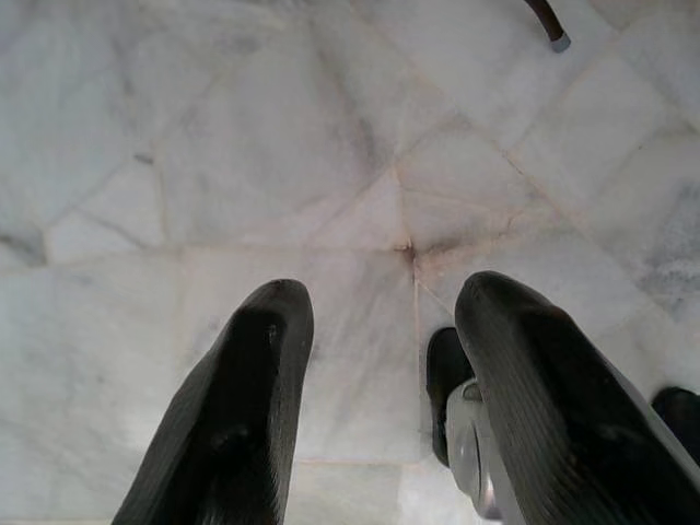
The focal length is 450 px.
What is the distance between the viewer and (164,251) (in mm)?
716

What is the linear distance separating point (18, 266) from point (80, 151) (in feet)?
0.72

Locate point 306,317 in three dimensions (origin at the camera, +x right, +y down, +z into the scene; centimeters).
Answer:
(-1.0, 1.1, 9.3)

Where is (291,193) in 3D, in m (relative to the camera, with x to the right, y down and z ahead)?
(-0.102, -0.113, 0.718)

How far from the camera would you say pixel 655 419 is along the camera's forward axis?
2.54 inches

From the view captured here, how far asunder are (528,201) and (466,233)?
111 millimetres

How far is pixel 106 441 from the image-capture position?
68.8 cm

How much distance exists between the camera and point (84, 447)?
689 millimetres

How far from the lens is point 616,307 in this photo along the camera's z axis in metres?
0.67

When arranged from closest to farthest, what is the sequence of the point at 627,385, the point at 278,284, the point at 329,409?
the point at 627,385 < the point at 278,284 < the point at 329,409

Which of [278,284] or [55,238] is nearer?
[278,284]

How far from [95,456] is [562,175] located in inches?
33.61

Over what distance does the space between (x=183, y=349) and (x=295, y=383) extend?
679 mm

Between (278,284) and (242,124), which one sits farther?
(242,124)

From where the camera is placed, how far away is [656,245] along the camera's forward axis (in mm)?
679

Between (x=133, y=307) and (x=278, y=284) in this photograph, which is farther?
(x=133, y=307)

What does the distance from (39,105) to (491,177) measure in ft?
2.70

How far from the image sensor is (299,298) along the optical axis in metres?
0.09

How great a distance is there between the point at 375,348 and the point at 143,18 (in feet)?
2.45

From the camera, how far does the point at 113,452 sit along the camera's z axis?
2.250ft

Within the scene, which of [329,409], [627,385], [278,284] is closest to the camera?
[627,385]

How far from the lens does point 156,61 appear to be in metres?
0.80

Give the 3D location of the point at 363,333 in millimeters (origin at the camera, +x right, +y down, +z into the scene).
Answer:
(14, 107, 679)
